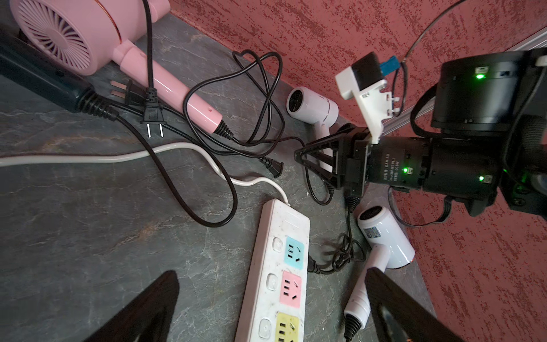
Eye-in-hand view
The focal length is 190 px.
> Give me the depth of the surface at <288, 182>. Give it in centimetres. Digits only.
36.0
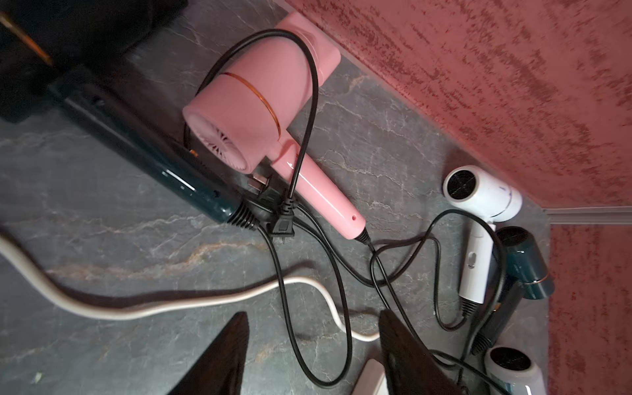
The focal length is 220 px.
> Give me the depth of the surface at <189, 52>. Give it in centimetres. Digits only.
20.8
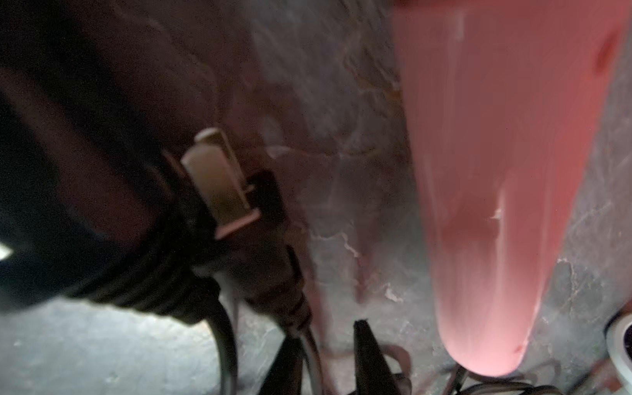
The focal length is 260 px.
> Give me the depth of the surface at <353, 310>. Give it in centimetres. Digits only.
10.6
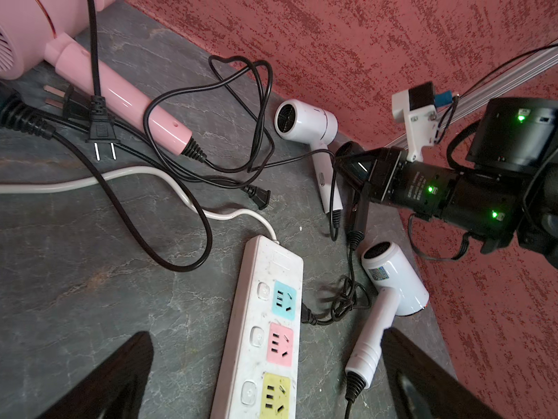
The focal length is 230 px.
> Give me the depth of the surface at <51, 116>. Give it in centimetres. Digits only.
19.7
